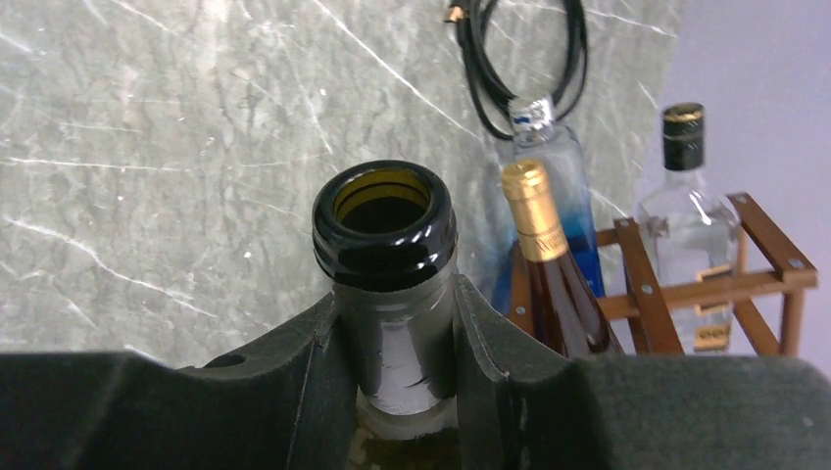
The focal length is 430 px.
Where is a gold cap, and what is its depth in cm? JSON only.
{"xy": [526, 186], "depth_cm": 26.1}
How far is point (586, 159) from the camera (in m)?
0.506
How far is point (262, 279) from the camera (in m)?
0.328
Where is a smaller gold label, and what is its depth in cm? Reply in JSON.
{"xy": [713, 333], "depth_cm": 39.9}
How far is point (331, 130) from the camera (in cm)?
33.0
